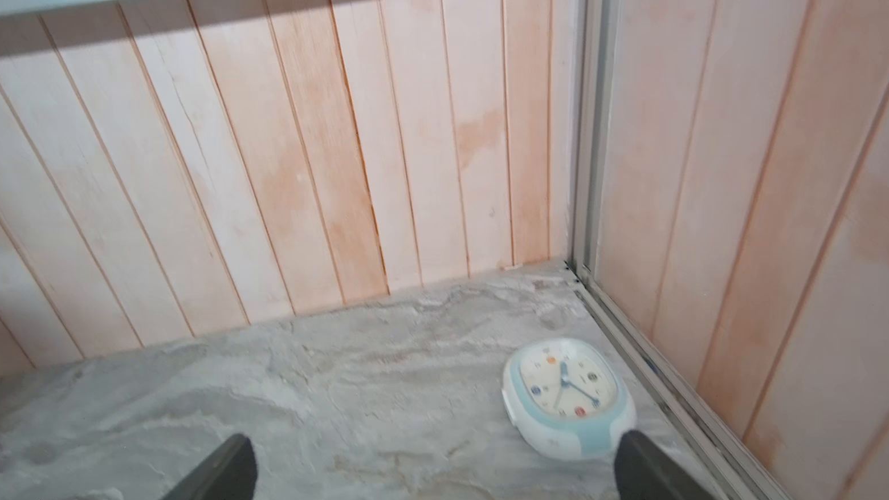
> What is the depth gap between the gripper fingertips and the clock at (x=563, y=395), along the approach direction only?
Looks like 0.161 m.
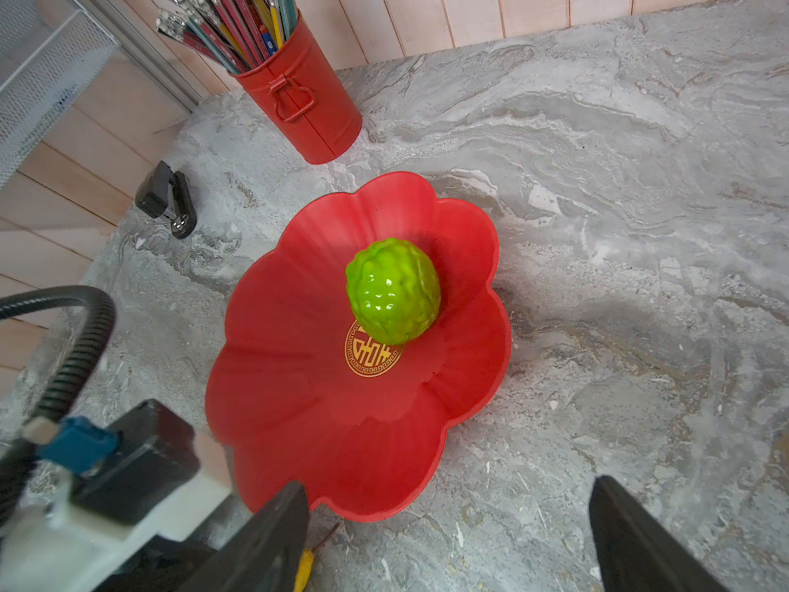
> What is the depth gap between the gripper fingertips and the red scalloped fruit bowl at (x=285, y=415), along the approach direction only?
Looks like 0.150 m.
